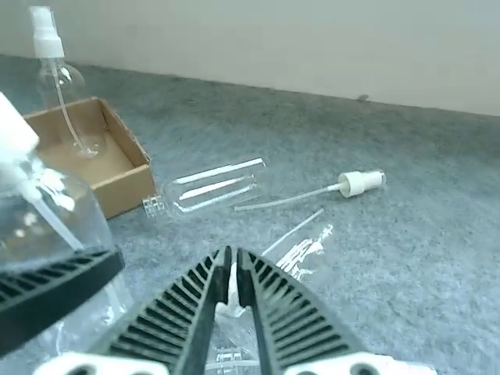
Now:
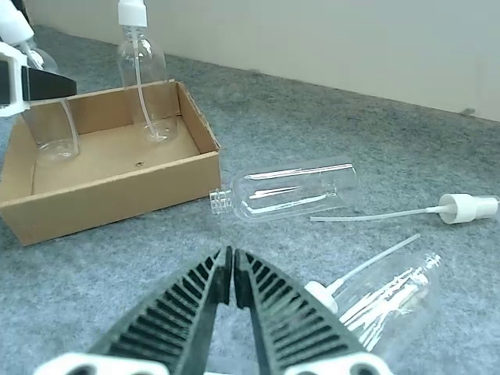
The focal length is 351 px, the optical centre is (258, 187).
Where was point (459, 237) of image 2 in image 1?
[355, 206]
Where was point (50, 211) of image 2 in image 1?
out of view
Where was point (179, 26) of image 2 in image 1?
[95, 38]
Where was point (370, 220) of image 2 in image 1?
[284, 203]
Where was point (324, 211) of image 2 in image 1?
[246, 200]
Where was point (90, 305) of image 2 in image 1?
hidden
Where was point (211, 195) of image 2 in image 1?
[144, 202]
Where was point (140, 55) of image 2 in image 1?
[61, 83]
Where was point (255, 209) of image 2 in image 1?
[186, 208]
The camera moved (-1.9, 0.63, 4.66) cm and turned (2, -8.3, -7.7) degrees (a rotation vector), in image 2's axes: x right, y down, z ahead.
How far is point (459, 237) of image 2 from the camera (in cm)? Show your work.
In image 1: (355, 206)
Lens distortion: small
With the camera's turn undone = (355, 206) rotated by (-2, 8.3, 7.7) degrees = (408, 237)
Shift in x = 408 - 459 = -51 px
Pixels from centre = 408 - 258 = 150 px
Depth = (focal length * move right - pixels from centre * move ahead) / shift = (351 * (-1.9) - 150 * 4.66) / (-51) = (-666.9 - 699) / (-51) = -1365.9 / (-51) = 26.8 cm
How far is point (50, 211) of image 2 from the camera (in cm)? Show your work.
In image 1: out of view, so can't triangulate
Depth ≈ 23.9 cm
